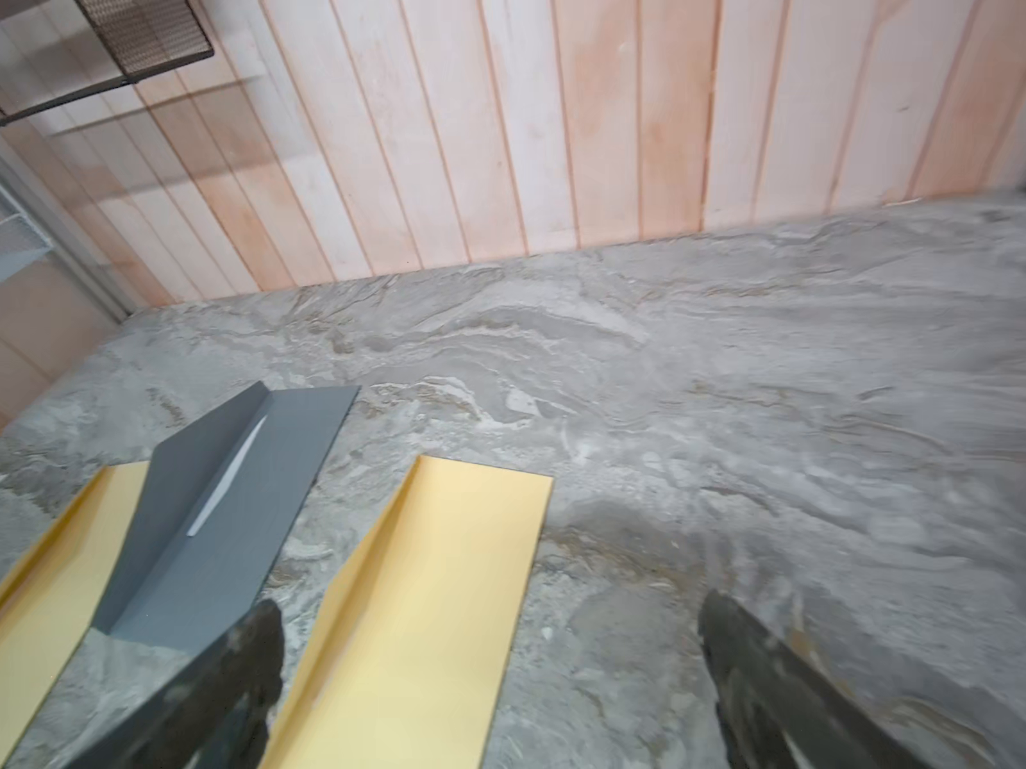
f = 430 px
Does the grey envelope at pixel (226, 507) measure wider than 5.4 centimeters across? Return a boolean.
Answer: True
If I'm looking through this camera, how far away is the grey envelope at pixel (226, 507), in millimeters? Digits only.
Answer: 370
